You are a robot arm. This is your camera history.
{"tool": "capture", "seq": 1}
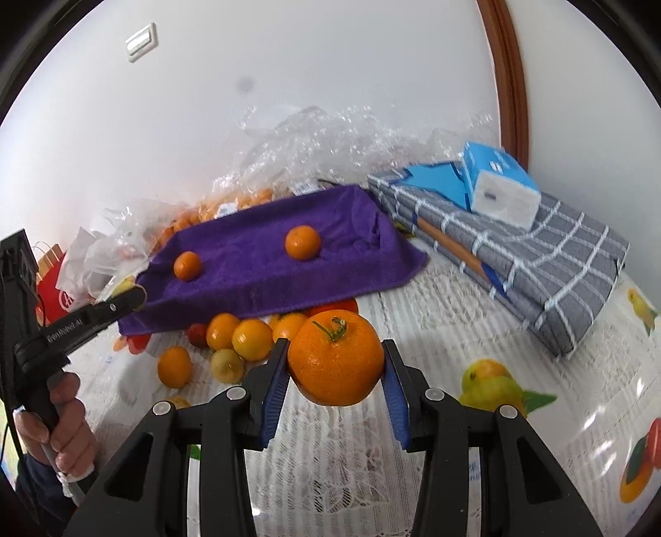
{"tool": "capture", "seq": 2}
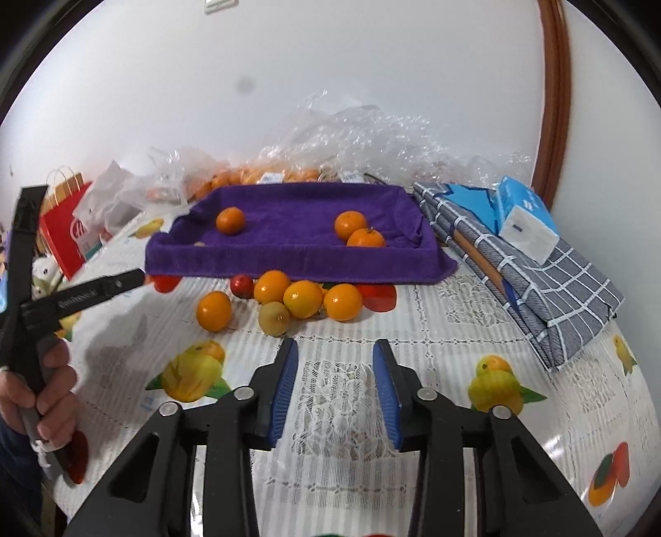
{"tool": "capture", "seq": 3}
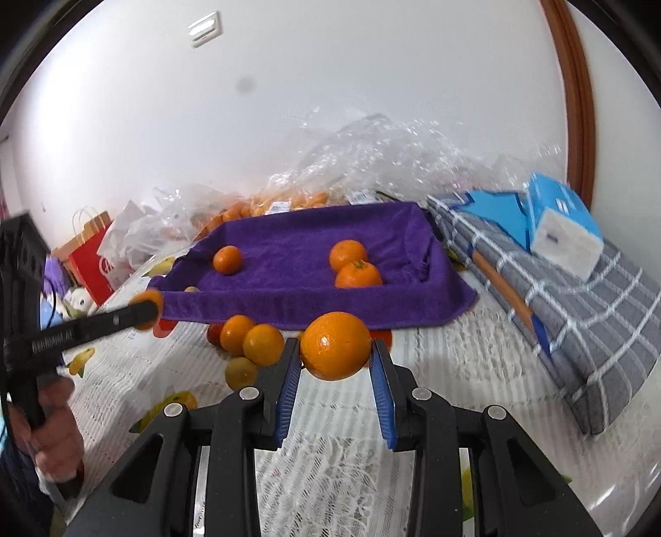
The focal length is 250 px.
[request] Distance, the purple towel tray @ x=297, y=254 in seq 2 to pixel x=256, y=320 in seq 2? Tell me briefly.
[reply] About 3.0 inches, straight-line.
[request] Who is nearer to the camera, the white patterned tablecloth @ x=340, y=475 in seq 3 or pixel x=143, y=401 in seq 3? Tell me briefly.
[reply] Going with the white patterned tablecloth @ x=340, y=475 in seq 3.
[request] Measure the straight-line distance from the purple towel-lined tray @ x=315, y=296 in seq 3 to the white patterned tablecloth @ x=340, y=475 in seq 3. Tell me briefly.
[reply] Somewhere around 5.4 inches.
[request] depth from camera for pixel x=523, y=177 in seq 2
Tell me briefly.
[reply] 18.5 inches.
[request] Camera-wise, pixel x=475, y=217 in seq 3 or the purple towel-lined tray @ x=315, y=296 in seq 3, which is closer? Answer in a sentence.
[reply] The closer one is the purple towel-lined tray @ x=315, y=296 in seq 3.
